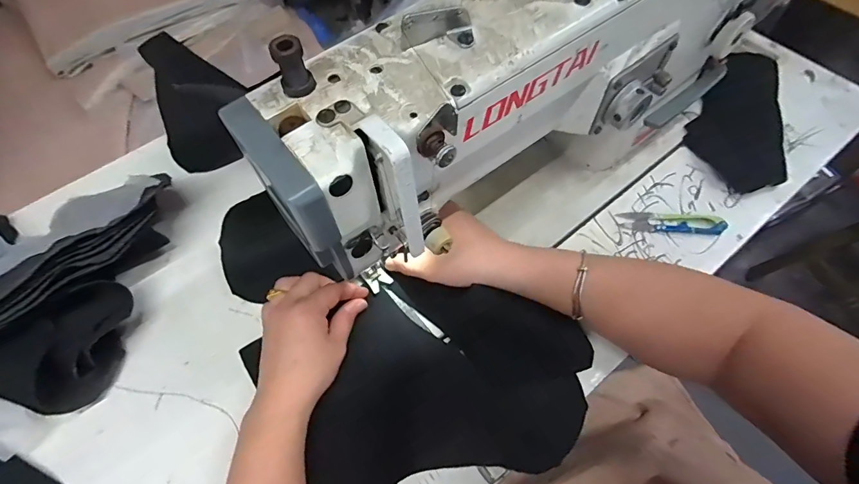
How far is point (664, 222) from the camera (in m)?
0.446
